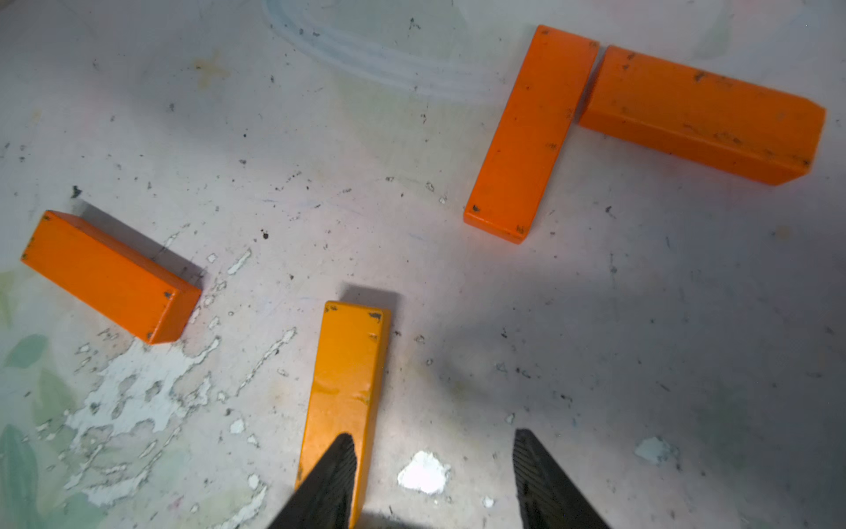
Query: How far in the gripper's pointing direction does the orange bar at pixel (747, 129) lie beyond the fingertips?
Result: 7 centimeters.
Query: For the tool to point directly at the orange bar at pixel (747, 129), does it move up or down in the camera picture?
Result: Up.
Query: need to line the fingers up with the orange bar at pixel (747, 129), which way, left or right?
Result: Right.
